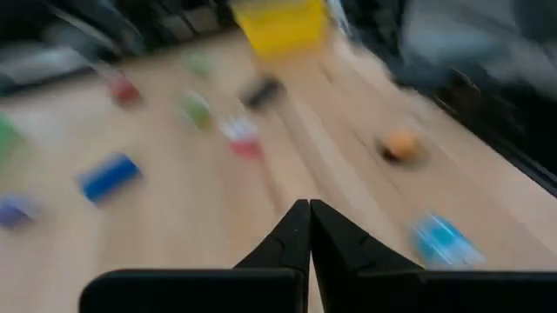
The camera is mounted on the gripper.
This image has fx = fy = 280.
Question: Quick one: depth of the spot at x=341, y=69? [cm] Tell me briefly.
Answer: Measured from the camera, the spot at x=341, y=69 is 45.0 cm away.

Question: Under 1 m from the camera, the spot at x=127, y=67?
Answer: yes

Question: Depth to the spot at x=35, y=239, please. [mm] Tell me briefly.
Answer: Measured from the camera, the spot at x=35, y=239 is 310 mm away.

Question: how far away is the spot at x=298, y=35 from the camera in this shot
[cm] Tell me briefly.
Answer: The spot at x=298, y=35 lies at roughly 50.2 cm from the camera.

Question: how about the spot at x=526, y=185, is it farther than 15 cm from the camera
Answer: yes

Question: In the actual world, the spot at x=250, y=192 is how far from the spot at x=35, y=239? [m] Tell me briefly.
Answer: Between the spot at x=250, y=192 and the spot at x=35, y=239, the distance is 0.245 m.

